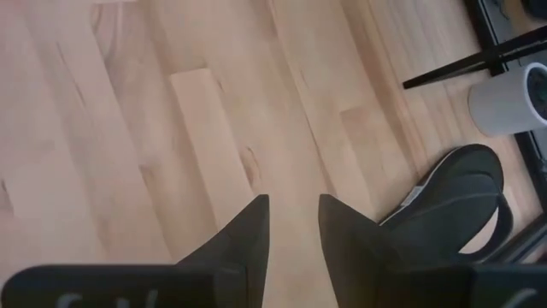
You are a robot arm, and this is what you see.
sideways alignment to the white pot at pixel <513, 102>: 13 in right.
the white pot at pixel <513, 102> approach depth from the jaw tips: 12 in.
